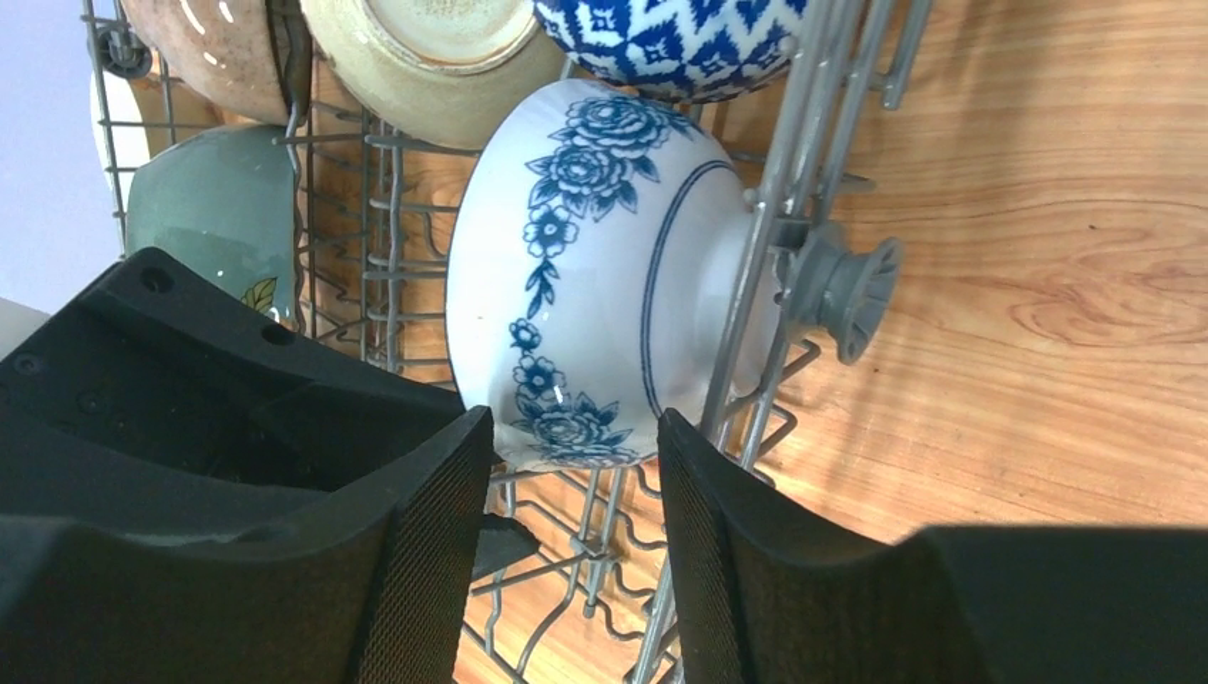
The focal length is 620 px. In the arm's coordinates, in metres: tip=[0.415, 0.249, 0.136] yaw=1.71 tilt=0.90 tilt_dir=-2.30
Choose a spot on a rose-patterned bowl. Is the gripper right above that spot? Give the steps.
Rose-patterned bowl: at (601, 231)
Where the gripper would land: (771, 339)
Error right in the image ≈ 0.007 m, ignoring height (the point only appears left of the landing spot because of the viewpoint)
Error up in the image ≈ 0.045 m
Image right, in the arm's axes = (cos(yaw), sin(yaw)) = (cos(1.71), sin(1.71)) = (-0.139, 0.990)
Image up, in the arm's axes = (-sin(yaw), cos(yaw)) = (-0.990, -0.139)
Move = error right × image right + error up × image up = 0.007 × (-0.139, 0.990) + 0.045 × (-0.990, -0.139) = (-0.046, 0.001) m
Goal = tip + move = (0.415, 0.249) + (-0.046, 0.001) = (0.369, 0.250) m
Distance to move = √((-0.046)² + 0.001²) = 0.046 m
Lined up (within 0.02 m)? 0.046 ≥ 0.02, so no
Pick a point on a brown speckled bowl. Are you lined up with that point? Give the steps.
Brown speckled bowl: at (232, 43)
Where the gripper would land: (771, 339)
Error right in the image ≈ -0.220 m
Error up in the image ≈ 0.120 m
Image right, in the arm's axes = (cos(yaw), sin(yaw)) = (cos(1.71), sin(1.71)) = (-0.139, 0.990)
Image up, in the arm's axes = (-sin(yaw), cos(yaw)) = (-0.990, -0.139)
Move = error right × image right + error up × image up = -0.220 × (-0.139, 0.990) + 0.120 × (-0.990, -0.139) = (-0.088, -0.234) m
Goal = tip + move = (0.415, 0.249) + (-0.088, -0.234) = (0.327, 0.015) m
Distance to move = √((-0.088)² + (-0.234)²) = 0.250 m
Lined up (within 0.02 m)? 0.250 ≥ 0.02, so no
